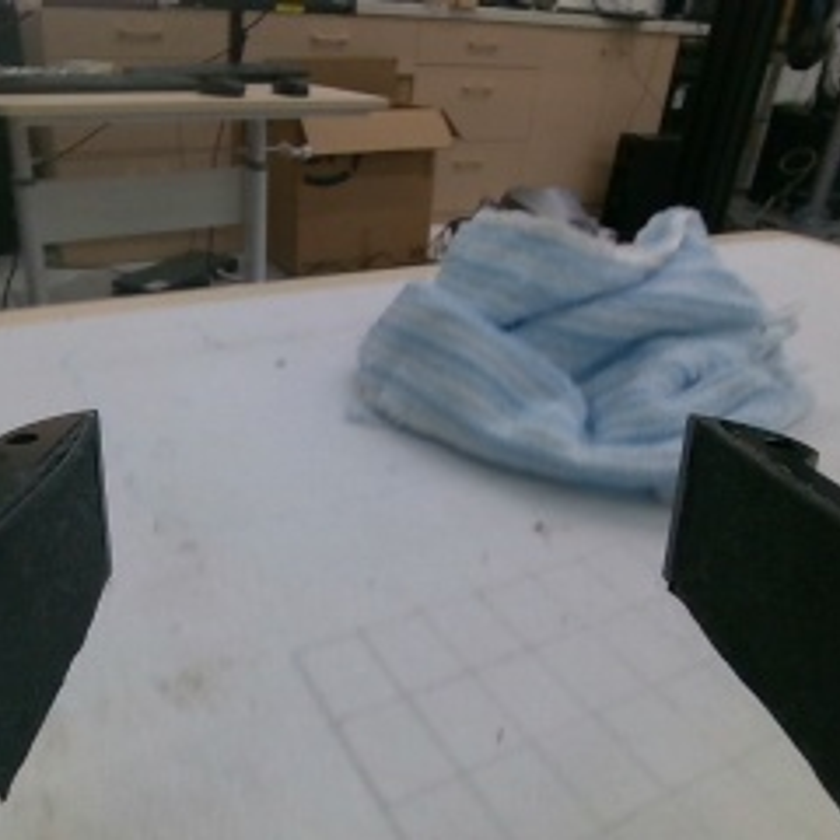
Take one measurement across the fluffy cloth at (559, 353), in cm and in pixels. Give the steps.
True size ≈ 17.7 cm
Opposite edges: (362, 353), (778, 353)
Size in the image = 778 - 362 = 416 px
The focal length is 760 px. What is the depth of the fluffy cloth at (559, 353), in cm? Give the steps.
Distance from the camera = focal length * true size / size in the image = 760 * 17.7 / 416 = 32.3 cm
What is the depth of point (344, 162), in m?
2.304
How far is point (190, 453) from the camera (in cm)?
28.2
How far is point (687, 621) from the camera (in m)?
0.213
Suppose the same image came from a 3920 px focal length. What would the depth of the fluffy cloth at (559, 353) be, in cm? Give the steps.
Distance from the camera = focal length * true size / size in the image = 3920 * 17.7 / 416 = 166.8 cm
